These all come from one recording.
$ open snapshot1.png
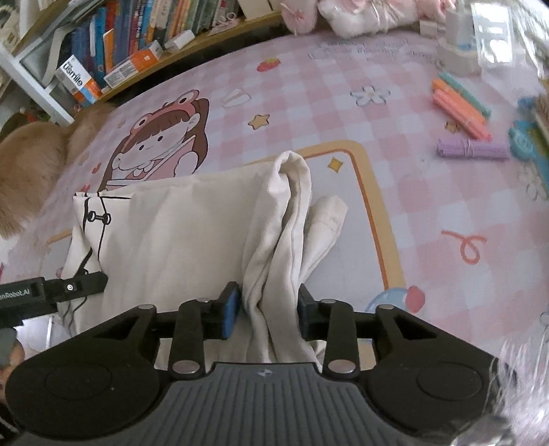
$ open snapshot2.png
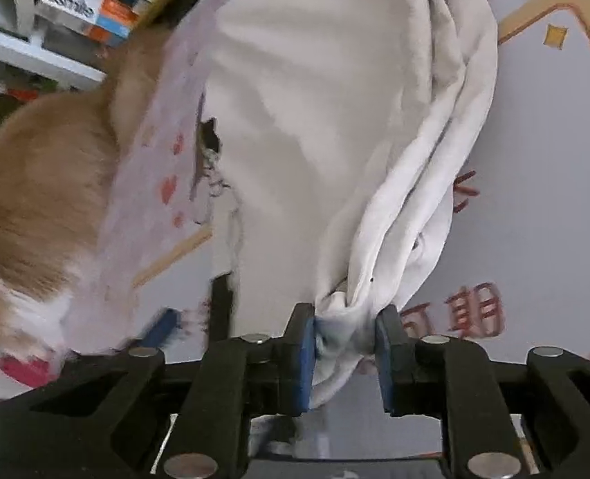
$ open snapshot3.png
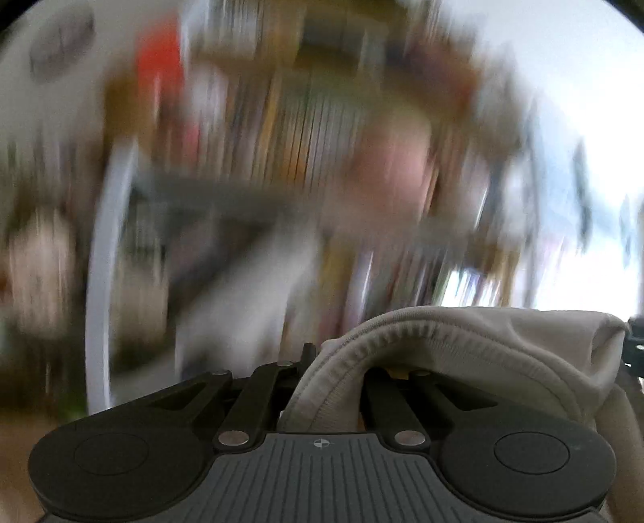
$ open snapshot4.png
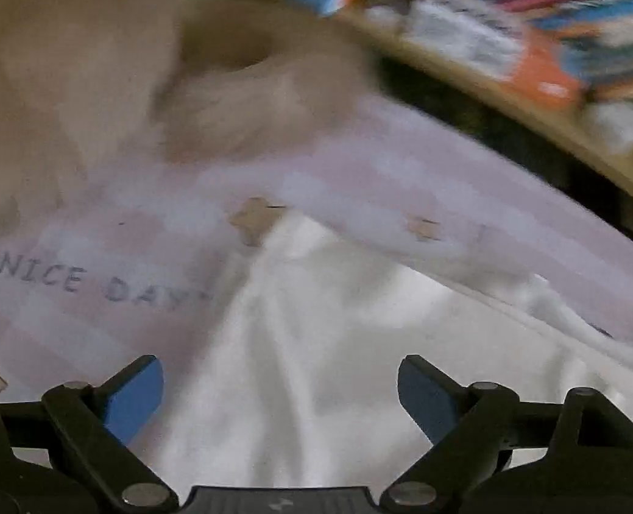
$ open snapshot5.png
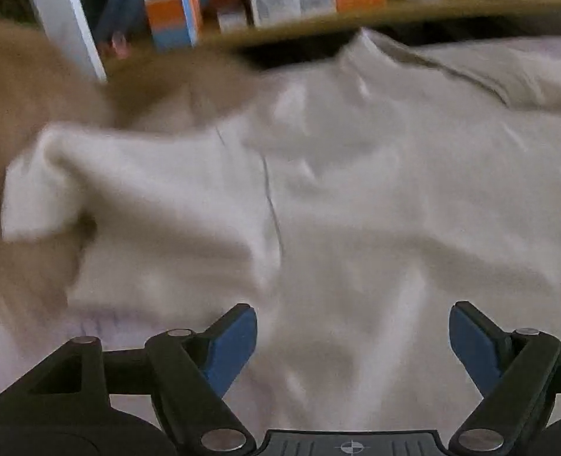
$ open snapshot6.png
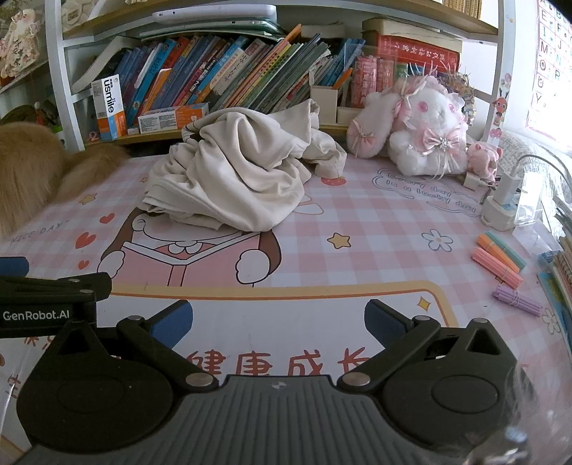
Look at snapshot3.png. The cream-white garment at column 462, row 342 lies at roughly 9 cm from the camera.
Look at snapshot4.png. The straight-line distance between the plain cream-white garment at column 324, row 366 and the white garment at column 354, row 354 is 2 cm.
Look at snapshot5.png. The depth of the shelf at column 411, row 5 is 43 cm.
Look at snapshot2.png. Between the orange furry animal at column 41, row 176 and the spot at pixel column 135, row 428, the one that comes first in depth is the spot at pixel column 135, row 428.
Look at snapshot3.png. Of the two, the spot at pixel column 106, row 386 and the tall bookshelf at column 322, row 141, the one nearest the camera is the spot at pixel column 106, row 386.
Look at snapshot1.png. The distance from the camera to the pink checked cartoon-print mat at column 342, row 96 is 26 cm.
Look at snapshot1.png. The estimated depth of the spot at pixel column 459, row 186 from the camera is 17 cm.
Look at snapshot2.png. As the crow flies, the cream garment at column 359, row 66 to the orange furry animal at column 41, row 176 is 51 cm.
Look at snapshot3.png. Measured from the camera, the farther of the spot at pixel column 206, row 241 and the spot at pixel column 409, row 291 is the spot at pixel column 409, row 291.
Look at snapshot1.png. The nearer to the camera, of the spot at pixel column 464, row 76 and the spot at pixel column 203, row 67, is the spot at pixel column 464, row 76.
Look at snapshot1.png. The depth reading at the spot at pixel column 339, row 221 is 16 cm.
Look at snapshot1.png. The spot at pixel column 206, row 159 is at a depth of 28 cm.
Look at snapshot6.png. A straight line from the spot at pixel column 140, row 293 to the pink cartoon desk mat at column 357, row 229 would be 24 cm long.
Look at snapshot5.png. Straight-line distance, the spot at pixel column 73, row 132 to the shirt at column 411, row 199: 23 cm.
